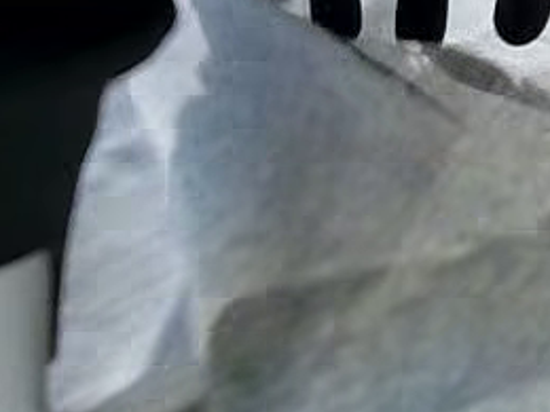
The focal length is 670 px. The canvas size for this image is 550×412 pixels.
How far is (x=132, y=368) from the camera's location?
11.5cm

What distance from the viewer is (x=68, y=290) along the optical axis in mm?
120

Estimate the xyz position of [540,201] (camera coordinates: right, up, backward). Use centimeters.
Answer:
(5.7, 0.1, -13.7)

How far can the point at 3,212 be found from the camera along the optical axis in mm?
60

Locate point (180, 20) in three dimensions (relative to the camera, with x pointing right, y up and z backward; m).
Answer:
(-0.020, 0.040, -0.146)

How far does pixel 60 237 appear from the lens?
0.07 meters

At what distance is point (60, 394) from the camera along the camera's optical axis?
11.3 cm

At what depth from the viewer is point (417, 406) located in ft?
0.37

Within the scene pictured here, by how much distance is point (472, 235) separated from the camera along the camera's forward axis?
0.13 m

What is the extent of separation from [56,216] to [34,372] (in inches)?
0.74

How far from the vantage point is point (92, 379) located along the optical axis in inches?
4.49

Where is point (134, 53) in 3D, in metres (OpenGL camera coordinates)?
(-0.012, 0.013, -0.060)

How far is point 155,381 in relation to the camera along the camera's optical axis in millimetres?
114
